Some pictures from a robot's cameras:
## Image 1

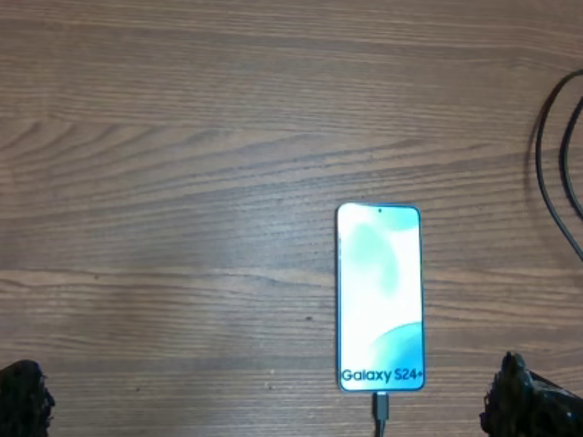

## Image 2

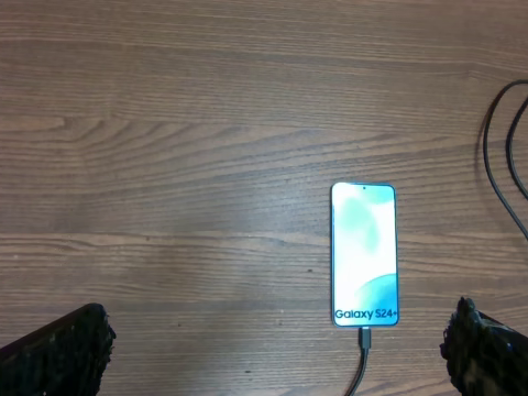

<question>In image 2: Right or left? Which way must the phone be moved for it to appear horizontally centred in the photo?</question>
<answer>left</answer>
